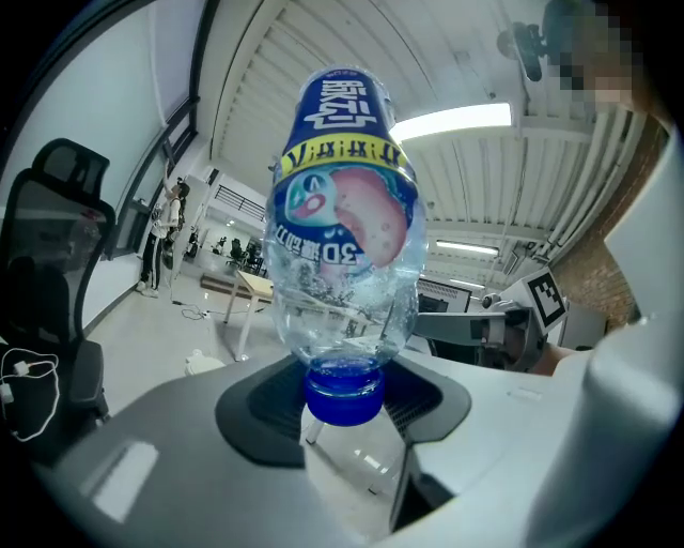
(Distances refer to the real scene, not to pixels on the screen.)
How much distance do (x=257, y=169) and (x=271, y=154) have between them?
0.860 meters

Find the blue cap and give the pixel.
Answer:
(344, 390)

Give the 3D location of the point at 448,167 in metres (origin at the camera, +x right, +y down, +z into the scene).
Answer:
(1.385, -1.348, 1.642)

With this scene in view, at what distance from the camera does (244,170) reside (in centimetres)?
320.5

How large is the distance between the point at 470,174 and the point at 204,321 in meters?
3.886

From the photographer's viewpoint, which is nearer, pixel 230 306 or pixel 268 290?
pixel 268 290

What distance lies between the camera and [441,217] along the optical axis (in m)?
2.728

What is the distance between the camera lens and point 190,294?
2.134 m

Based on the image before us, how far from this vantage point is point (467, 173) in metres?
1.578

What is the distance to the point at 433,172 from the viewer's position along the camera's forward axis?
6.051ft

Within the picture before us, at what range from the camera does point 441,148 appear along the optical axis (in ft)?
4.672

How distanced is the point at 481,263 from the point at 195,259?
7925 mm

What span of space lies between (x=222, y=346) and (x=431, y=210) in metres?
3.726

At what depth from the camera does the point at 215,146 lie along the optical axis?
2211 mm

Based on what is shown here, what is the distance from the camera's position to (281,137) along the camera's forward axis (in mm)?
2009

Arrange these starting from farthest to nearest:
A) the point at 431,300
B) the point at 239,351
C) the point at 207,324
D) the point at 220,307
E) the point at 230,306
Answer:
1. the point at 220,307
2. the point at 230,306
3. the point at 207,324
4. the point at 239,351
5. the point at 431,300

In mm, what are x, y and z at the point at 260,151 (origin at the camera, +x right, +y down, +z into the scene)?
(-1516, -2264, 2431)
